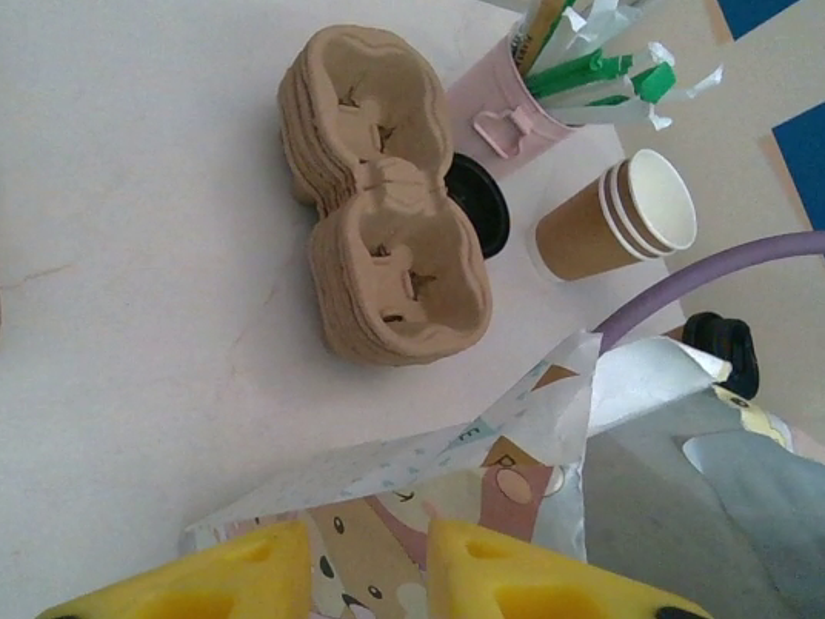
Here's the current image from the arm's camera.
Query: Which edge of the image, left or right, is the gripper closer to than the pink cup is?
Result: left
Query: If someone wants to set a spoon beside the black lid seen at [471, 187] on the same side as the gripper, which side, left or right, in the camera's view should they use?
Result: left
